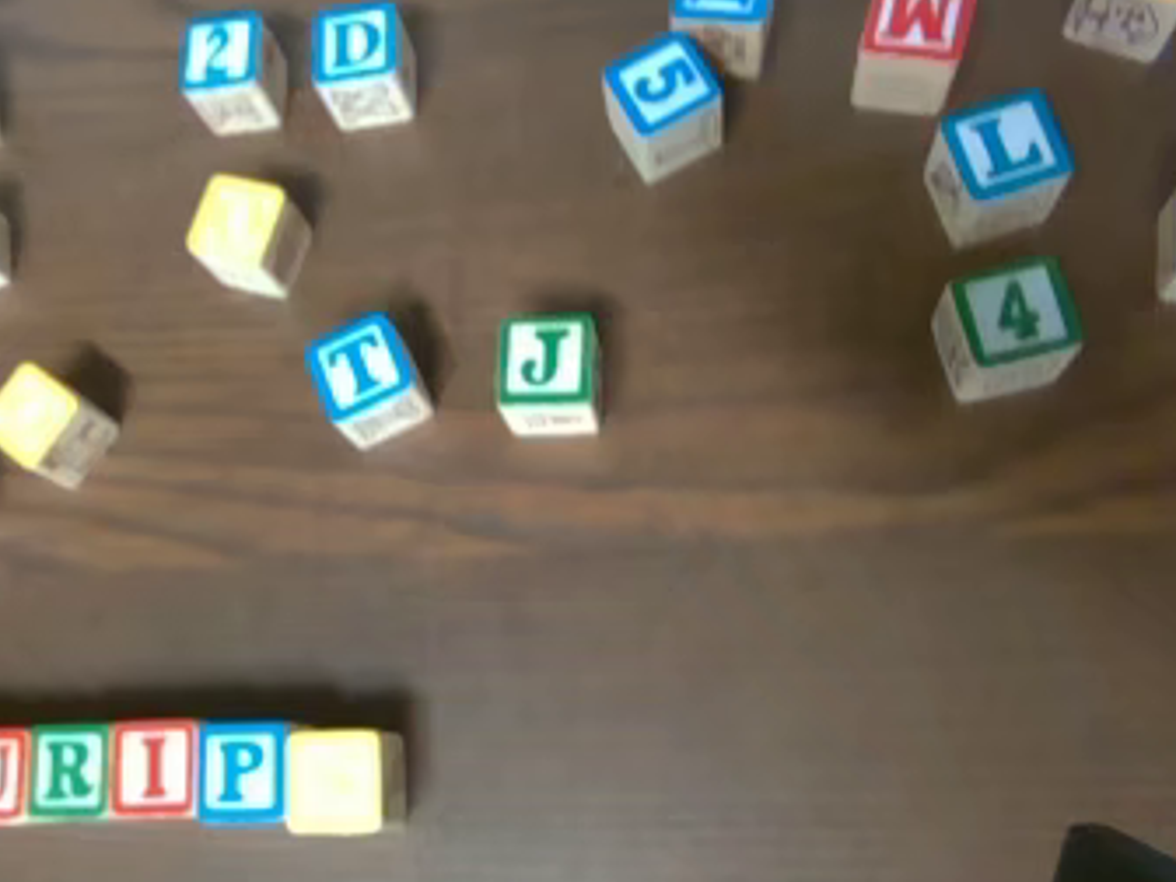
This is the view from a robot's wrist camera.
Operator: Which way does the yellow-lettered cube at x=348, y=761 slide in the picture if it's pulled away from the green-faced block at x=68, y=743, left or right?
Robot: right
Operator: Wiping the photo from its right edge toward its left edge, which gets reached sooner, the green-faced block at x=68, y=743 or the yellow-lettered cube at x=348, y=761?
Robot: the yellow-lettered cube
